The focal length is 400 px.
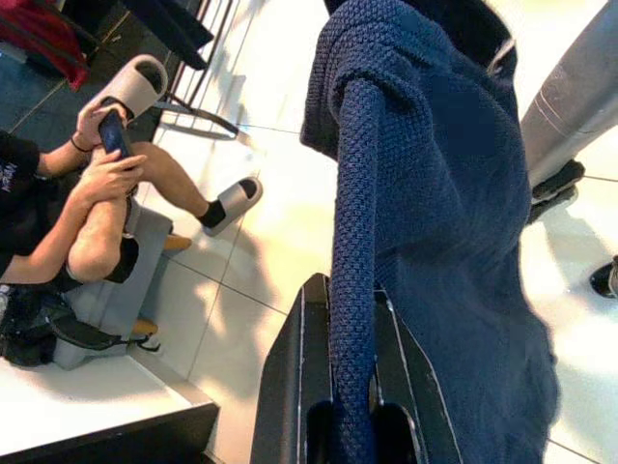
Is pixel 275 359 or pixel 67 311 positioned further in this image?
pixel 67 311

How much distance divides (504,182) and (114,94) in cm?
98.0

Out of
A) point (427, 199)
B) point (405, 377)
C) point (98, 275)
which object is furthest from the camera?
point (98, 275)

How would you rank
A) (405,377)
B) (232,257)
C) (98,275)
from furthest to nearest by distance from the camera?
(232,257)
(98,275)
(405,377)

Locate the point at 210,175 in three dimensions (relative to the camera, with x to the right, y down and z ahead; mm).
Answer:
(-321, -171, 1300)

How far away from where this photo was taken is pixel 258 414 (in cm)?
6.9

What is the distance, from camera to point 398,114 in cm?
8.9

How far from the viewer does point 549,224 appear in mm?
745

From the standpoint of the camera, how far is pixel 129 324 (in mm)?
1075

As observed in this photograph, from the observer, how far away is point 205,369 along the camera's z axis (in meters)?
1.11

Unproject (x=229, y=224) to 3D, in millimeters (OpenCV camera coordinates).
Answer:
(-232, -8, 1170)

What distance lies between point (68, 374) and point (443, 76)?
113.2 centimetres

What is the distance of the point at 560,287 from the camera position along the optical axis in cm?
70.8

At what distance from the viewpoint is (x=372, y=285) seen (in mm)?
75

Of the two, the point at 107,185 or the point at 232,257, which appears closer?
the point at 107,185

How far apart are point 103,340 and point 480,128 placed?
42.96 inches

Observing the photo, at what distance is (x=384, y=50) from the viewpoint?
86 mm

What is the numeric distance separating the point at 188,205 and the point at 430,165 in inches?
40.45

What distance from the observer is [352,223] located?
74mm

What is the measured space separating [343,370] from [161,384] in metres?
1.15

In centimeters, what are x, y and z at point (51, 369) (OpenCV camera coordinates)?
(-62.6, 35.1, 95.8)

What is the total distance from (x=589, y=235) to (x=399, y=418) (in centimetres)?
81.5
